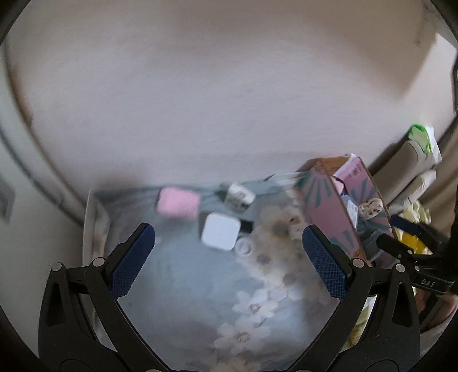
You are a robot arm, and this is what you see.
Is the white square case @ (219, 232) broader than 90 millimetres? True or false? False
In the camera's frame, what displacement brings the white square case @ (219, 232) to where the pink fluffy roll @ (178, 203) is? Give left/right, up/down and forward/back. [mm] Left 79 millimetres, up 52 millimetres, forward 8 millimetres
